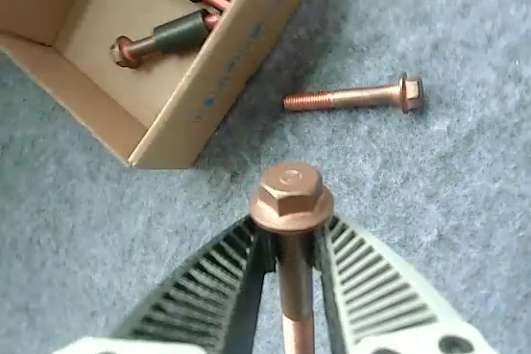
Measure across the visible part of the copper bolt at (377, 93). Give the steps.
Real size ≈ 6.3 cm
Endpoints: (304, 93), (422, 93)
Size in pixels = 422 − 304 = 118 px
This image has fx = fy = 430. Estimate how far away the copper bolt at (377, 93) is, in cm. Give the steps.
Distance = focal length × real size ÷ size in pixels = 430 × 6.3 ÷ 118 = 23.0 cm
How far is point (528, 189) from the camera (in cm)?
20.5
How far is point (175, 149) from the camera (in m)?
0.234
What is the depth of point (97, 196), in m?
0.285
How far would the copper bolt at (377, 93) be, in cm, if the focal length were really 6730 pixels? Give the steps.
Distance = focal length × real size ÷ size in pixels = 6730 × 6.3 ÷ 118 = 359.3 cm
